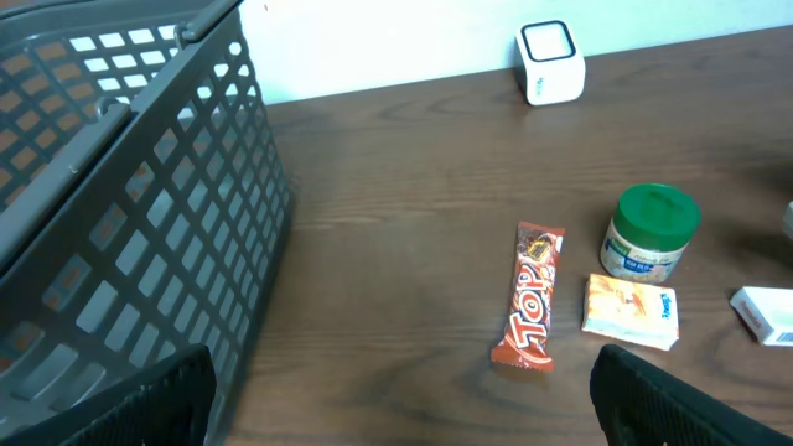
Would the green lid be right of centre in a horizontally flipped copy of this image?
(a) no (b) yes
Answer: (a)
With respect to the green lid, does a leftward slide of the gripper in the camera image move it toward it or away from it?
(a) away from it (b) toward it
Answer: (a)
